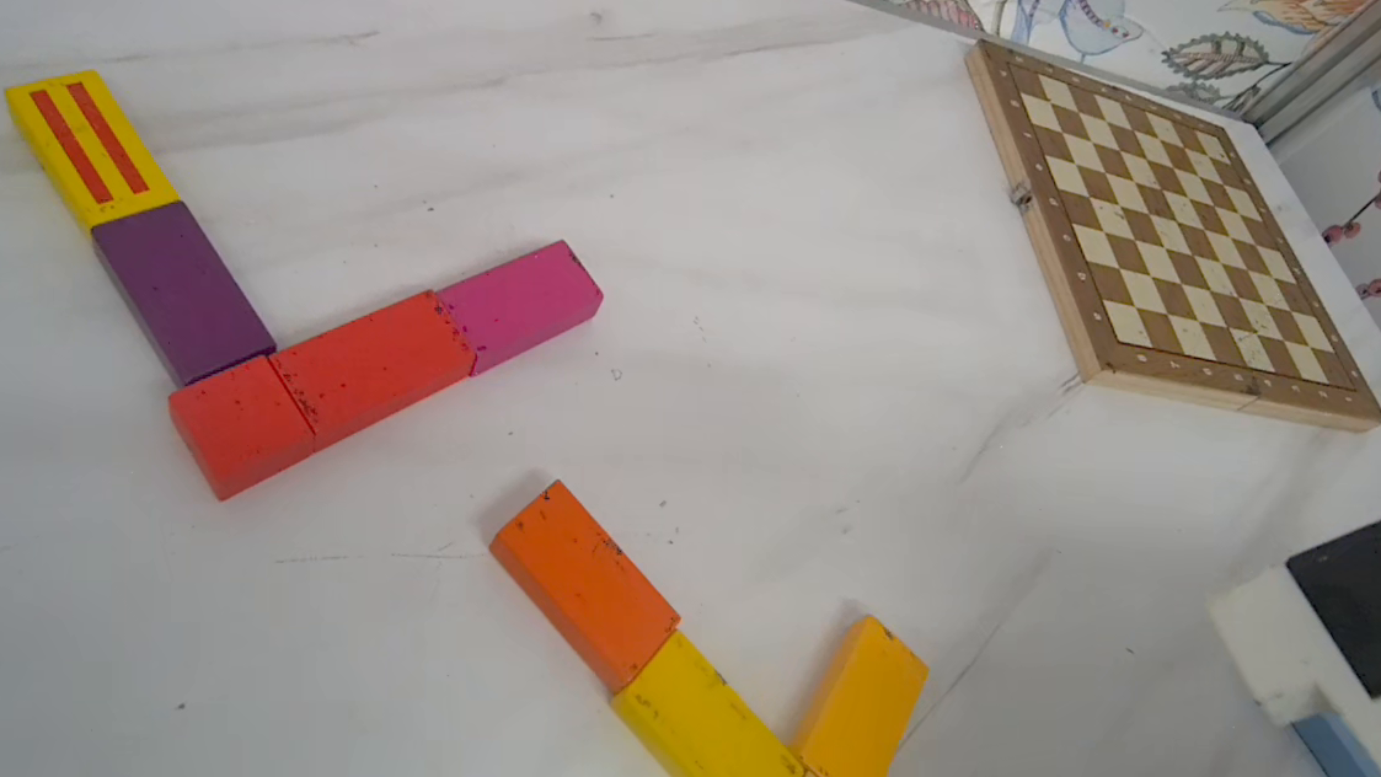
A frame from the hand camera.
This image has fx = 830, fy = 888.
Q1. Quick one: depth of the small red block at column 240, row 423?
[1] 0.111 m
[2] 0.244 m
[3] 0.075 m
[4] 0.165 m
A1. 2

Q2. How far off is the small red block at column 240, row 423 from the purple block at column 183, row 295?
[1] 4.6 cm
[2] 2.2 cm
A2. 1

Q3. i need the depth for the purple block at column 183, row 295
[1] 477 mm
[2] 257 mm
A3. 2

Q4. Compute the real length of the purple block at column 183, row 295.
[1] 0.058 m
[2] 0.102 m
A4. 1

